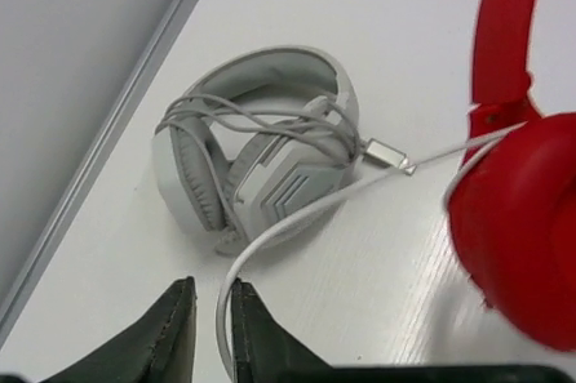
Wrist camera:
Compared with the fingertips, the headphones at <300, 159> sits off to the side by 5.9 cm right.
The remaining forward travel before the fingers are even with the headphones at <300, 159> is 21.2 cm.
